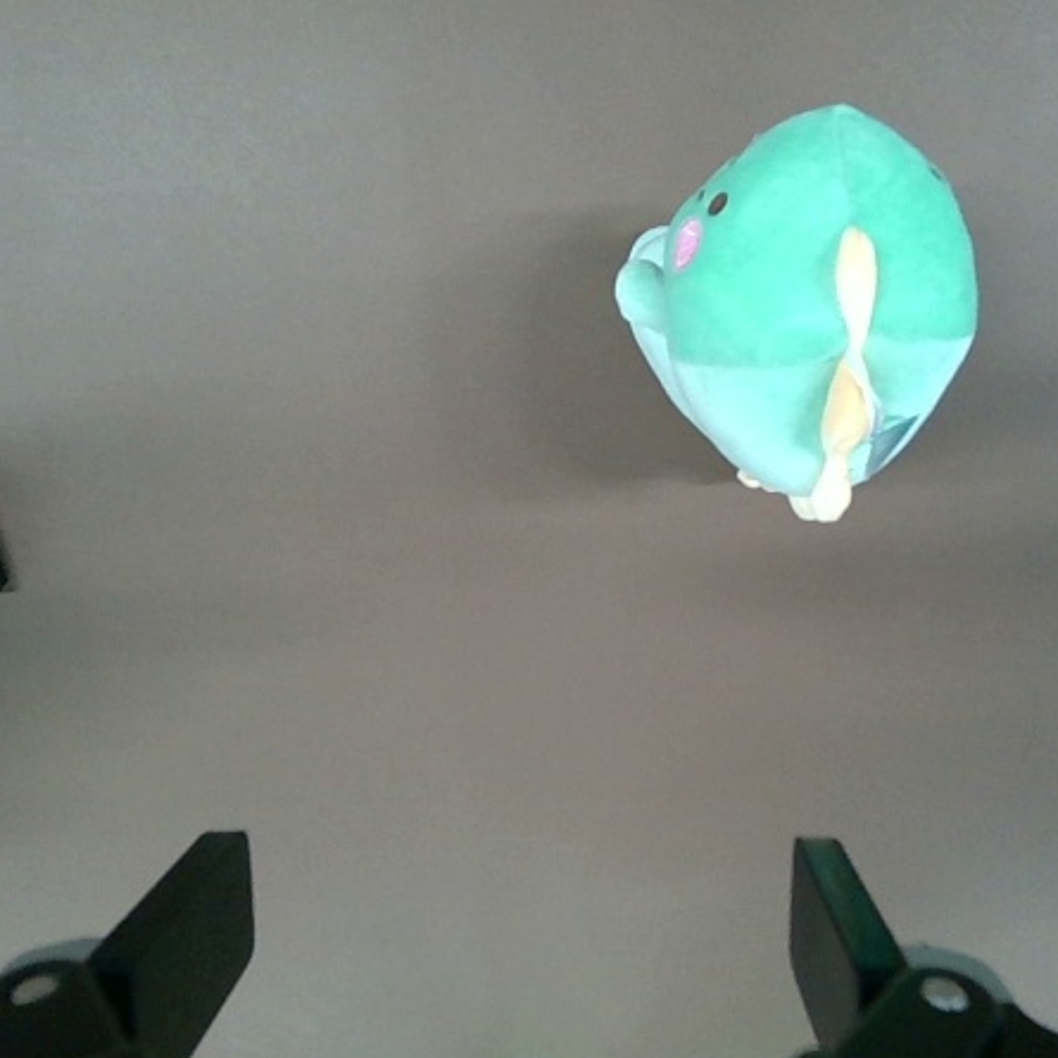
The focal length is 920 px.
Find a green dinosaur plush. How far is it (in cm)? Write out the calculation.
Pixel: (800, 307)
Endpoints: (691, 419), (953, 191)
Size in the image = √((953 - 691)² + (419 - 191)²) = 347 px
Real size ≈ 11.1 cm
Depth = focal length · real size / size in the image = 920 · 11.1 / 347 = 29.4 cm
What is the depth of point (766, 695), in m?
0.518
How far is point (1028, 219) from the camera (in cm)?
43.6
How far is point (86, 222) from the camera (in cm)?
44.3
